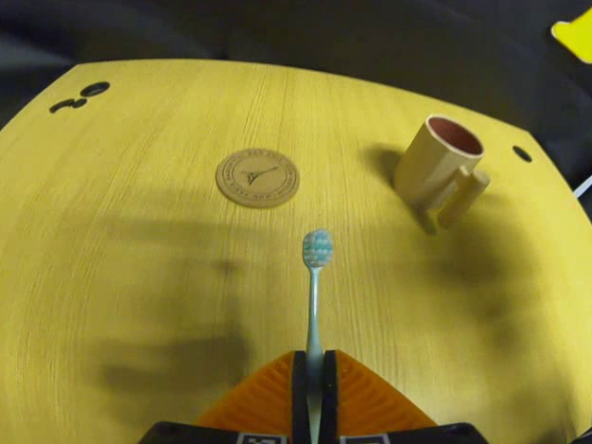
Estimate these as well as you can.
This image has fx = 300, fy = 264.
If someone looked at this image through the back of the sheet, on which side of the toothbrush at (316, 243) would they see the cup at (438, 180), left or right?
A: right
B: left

B

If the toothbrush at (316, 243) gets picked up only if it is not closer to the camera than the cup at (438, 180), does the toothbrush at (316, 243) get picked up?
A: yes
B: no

B

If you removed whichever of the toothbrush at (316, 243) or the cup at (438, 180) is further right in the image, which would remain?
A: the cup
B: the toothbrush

B

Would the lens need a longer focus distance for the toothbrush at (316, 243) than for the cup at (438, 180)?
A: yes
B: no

B

